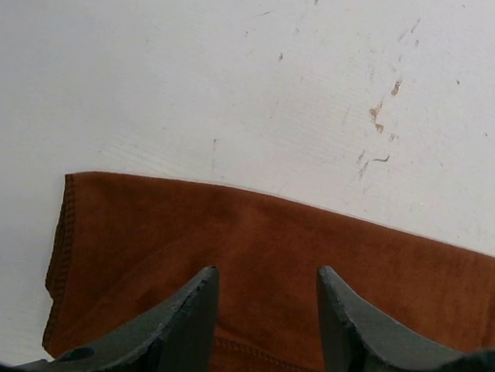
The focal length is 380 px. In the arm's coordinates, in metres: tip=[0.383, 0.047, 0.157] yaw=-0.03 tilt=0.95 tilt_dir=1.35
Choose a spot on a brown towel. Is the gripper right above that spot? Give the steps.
Brown towel: pixel (134, 235)
Going straight down, the gripper lands at: (227, 256)
Gap right in the picture ≈ -0.065 m
Gap up in the picture ≈ 0.015 m
Picture right, in the arm's axes = (cos(yaw), sin(yaw)) = (cos(-0.03), sin(-0.03)) = (1.000, -0.030)
Picture up, in the arm's axes = (-sin(yaw), cos(yaw)) = (0.030, 1.000)
Move = gap right * picture right + gap up * picture up = -0.065 * (1.000, -0.030) + 0.015 * (0.030, 1.000) = (-0.065, 0.017) m
New position = tip + move = (0.383, 0.047) + (-0.065, 0.017) = (0.318, 0.064) m
Distance to move = sqrt((-0.065)^2 + 0.017^2) = 0.067 m
Lined up (within 0.02 m)? 0.067 >= 0.02, so no
